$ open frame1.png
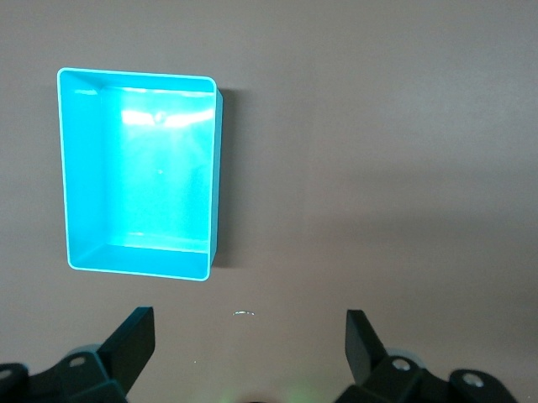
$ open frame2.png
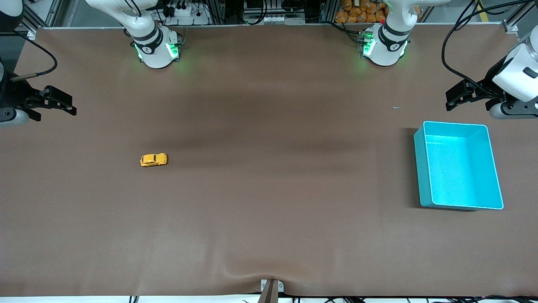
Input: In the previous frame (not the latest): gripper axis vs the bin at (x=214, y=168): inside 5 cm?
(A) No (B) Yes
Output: A
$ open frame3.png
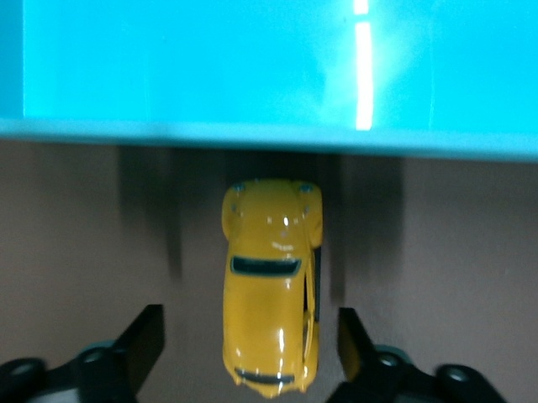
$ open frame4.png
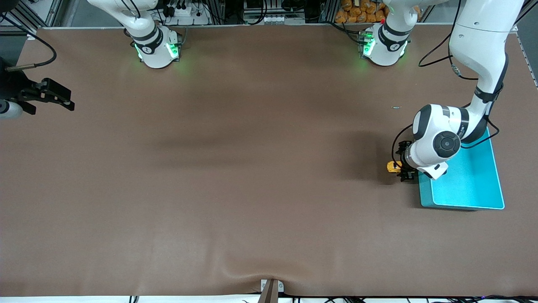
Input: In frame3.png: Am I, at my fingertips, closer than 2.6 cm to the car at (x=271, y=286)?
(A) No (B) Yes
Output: A
